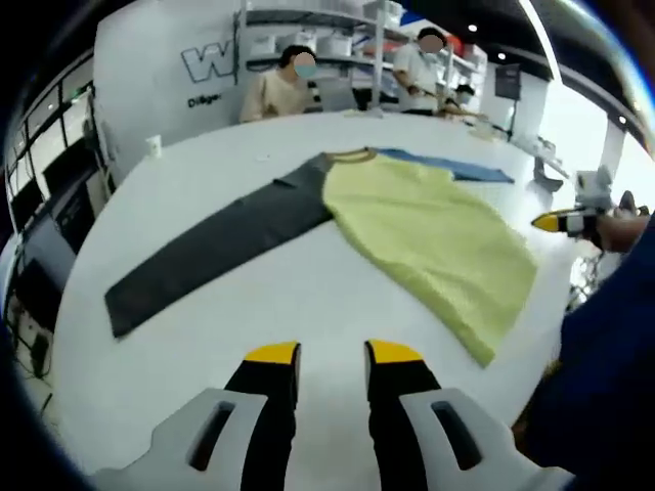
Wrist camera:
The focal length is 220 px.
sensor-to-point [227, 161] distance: 39 cm
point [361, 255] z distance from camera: 20 cm
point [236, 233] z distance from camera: 24 cm
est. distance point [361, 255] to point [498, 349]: 15 cm
